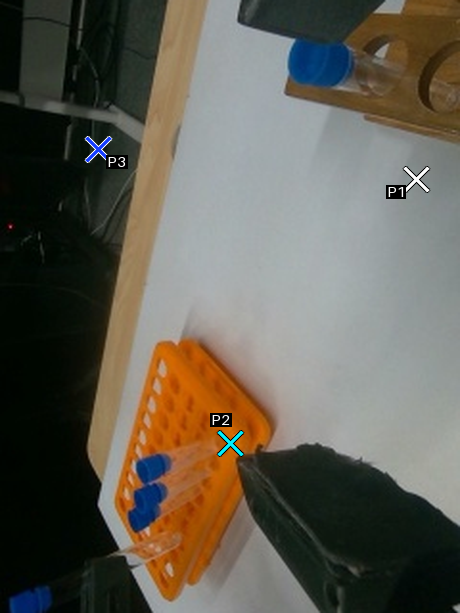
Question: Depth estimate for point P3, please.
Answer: 1853mm

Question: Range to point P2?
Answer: 312mm

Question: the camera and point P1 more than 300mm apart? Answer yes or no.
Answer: no

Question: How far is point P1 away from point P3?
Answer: 1877mm

